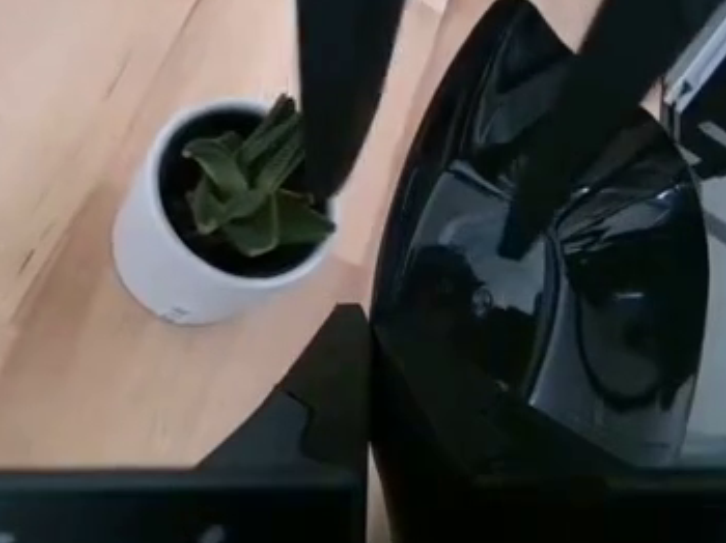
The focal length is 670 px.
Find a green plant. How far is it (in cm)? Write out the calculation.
Position in the image: (252, 214)
Endpoints: (187, 202), (293, 171)
Span in the image = √((293 − 187)² + (202 − 171)²) = 110 px
Actual span ≈ 3.9 cm
Depth = focal length × actual span / span in the image = 670 × 3.9 / 110 = 23.8 cm
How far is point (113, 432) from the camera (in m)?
0.268
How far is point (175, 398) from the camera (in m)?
0.282
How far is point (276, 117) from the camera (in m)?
0.242
